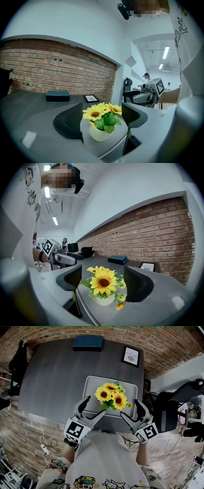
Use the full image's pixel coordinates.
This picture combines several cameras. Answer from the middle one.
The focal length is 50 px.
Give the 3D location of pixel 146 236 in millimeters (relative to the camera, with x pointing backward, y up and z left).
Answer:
(-436, 79, -510)

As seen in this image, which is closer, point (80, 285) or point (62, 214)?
point (80, 285)

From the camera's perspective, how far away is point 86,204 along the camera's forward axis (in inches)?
56.58

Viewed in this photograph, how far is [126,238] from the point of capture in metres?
0.645

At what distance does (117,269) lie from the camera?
458 mm

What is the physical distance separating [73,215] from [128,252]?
11.479 feet

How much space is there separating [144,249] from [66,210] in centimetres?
348.7

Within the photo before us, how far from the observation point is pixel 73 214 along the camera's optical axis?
8.262 ft

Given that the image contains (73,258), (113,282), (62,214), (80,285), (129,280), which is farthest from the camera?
(62,214)

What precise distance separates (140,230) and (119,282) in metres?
0.595

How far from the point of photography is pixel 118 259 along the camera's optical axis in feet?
1.870

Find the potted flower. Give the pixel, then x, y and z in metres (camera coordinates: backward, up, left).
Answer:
(103,287), at (-0.114, -0.133, -0.004)

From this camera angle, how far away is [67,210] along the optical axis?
2.058 meters

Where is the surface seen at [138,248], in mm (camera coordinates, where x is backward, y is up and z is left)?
(-520, -62, -457)

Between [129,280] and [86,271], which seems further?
[86,271]

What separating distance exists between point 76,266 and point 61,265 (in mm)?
199

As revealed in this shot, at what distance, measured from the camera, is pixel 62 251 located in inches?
8.08

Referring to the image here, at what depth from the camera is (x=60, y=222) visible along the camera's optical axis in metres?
2.869
